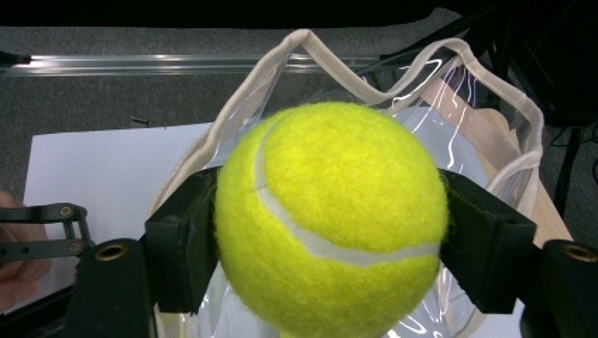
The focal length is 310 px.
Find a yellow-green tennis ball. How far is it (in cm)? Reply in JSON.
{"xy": [330, 213], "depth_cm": 6.7}
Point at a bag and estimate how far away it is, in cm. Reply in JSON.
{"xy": [471, 117], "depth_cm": 29.6}
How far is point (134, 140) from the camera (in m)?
0.325
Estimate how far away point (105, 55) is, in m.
1.137
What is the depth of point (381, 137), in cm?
7.9
